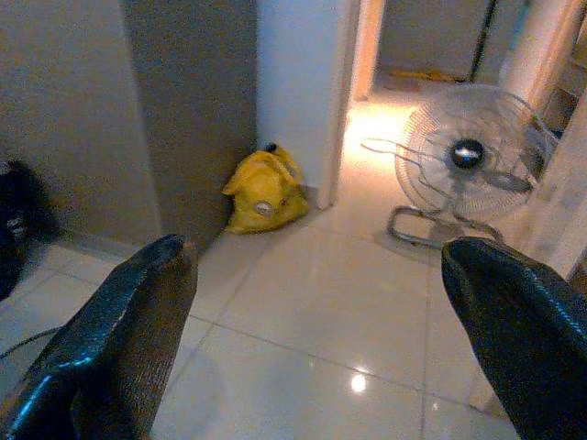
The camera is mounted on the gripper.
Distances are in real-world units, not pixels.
Point x=327, y=13 and point x=544, y=396 are 113.0 centimeters apart.
Along the camera's viewing axis, point x=496, y=132 is 107.7 centimeters out.
In this photo, of point x=503, y=127 and point x=568, y=364, the more distant one is point x=503, y=127.
